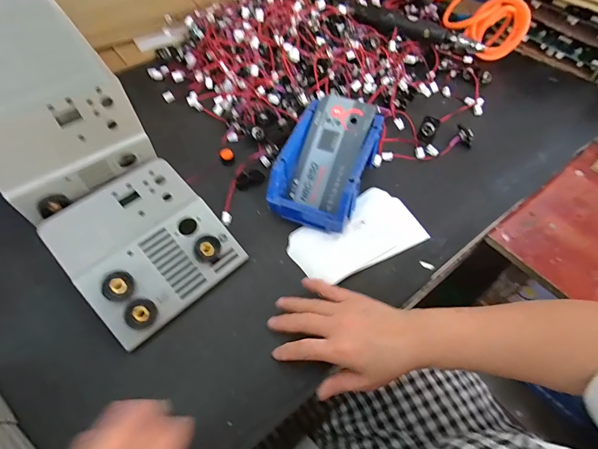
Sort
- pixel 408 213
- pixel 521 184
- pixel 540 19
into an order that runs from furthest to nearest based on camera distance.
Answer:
pixel 540 19 → pixel 521 184 → pixel 408 213

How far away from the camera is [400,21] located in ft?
2.055

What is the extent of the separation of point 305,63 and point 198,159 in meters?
0.246

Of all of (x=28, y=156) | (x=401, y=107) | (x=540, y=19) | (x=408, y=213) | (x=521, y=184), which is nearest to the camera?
(x=28, y=156)

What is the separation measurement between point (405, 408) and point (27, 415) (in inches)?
15.45

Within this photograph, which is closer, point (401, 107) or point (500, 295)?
point (401, 107)

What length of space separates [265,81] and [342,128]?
7.31 inches

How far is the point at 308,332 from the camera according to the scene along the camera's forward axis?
1.172 ft

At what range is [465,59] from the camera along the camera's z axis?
0.652 meters

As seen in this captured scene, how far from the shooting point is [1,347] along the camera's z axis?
0.378 m

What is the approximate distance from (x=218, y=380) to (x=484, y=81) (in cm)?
62.1

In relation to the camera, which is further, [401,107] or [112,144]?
[401,107]

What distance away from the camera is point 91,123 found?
386mm

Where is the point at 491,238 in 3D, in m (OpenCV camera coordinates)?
(0.261, 0.019, 0.486)

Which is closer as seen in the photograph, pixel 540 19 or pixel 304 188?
pixel 304 188

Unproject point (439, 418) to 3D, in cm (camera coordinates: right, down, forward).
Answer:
(16.4, 22.6, 42.0)

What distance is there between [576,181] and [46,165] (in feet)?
2.314

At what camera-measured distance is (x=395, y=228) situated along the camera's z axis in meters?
0.451

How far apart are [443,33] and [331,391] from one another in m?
0.595

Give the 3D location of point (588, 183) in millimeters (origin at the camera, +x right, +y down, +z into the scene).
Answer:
(437, -61, 537)

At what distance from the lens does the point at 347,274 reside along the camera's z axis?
0.418 m

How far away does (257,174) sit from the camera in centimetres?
49.3

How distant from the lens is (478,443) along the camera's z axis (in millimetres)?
260
